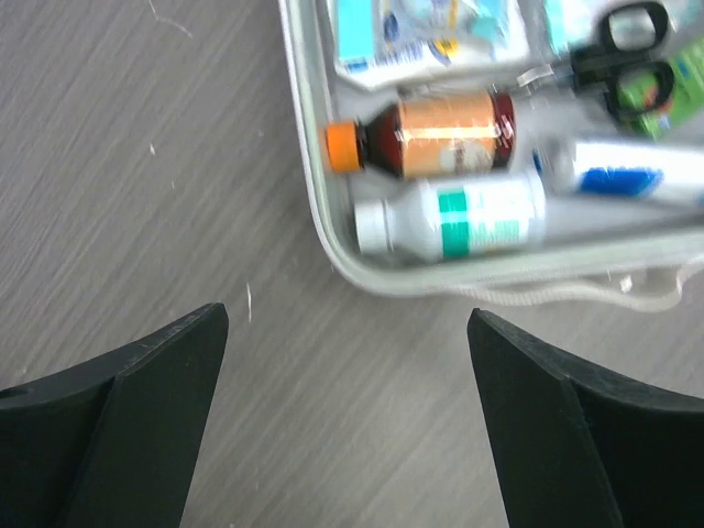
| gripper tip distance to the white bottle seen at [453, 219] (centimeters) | 10.1 |
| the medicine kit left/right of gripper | right |
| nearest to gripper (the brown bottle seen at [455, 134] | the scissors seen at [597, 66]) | brown bottle |
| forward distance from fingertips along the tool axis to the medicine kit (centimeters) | 10.2 |
